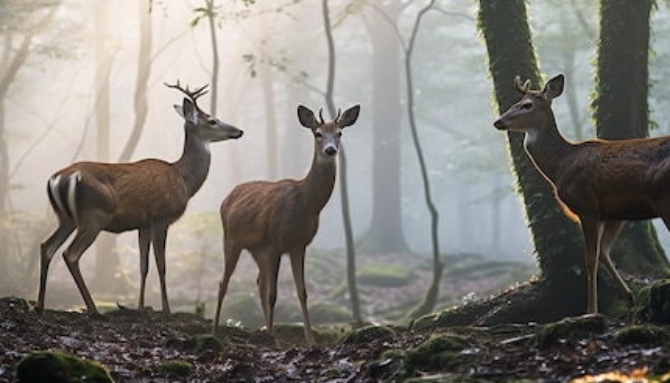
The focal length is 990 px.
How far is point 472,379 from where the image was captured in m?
6.99

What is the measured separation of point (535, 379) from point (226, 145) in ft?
204

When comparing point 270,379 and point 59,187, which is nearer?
point 270,379

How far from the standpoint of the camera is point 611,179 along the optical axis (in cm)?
874

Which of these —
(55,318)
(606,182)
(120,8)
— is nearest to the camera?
(606,182)

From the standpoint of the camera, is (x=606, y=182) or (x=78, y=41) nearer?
(x=606, y=182)

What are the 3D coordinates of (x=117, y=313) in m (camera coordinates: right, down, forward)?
(-2.56, 1.44, 11.89)

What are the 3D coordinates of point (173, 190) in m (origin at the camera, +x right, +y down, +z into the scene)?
(-2.03, -0.01, 12.61)

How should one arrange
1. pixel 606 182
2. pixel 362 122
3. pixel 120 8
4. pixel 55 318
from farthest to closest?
pixel 362 122
pixel 120 8
pixel 55 318
pixel 606 182

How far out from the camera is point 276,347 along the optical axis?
11.1m

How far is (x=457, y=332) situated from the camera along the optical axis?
9260 mm

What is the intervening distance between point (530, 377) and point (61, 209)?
6.67 metres

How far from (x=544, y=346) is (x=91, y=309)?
20.0 feet

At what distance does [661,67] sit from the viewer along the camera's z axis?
121 ft

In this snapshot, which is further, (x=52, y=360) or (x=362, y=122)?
(x=362, y=122)

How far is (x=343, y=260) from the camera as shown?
3169 cm

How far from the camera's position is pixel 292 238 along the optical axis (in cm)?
1129

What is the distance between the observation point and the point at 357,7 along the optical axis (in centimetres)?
2023

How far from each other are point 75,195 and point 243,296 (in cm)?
1010

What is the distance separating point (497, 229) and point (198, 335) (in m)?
42.6

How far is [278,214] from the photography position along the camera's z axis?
37.3ft

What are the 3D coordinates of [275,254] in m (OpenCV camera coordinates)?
(-0.69, 0.72, 11.44)

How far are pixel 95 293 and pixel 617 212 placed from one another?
19.8m
